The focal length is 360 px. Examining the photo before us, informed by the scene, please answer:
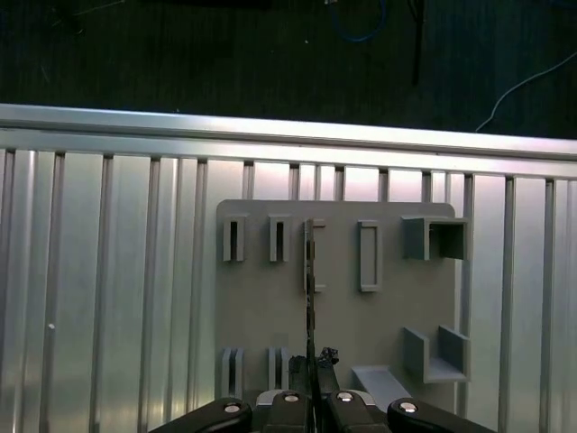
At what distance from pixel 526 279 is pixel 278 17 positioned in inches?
43.02

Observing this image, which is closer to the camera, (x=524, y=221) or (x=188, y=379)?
(x=188, y=379)

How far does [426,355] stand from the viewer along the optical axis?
268mm

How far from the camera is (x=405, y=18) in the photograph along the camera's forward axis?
1168mm

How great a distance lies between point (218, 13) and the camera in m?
1.107

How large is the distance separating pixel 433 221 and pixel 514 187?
115mm

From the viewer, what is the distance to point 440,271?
310 mm

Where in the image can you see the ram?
(309,271)

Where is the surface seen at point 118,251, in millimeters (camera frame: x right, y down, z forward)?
(-141, 25, 297)

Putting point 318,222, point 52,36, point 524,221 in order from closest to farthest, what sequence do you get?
1. point 318,222
2. point 524,221
3. point 52,36

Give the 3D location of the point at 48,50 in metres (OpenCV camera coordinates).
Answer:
(-0.725, -0.520, 1.071)

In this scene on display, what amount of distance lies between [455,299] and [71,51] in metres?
1.251

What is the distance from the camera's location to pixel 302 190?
30.9cm

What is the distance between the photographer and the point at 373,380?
281 mm

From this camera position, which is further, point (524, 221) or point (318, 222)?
point (524, 221)

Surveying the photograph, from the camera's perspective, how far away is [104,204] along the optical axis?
0.298m

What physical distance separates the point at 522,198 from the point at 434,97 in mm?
969

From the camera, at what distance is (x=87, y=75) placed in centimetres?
107.6
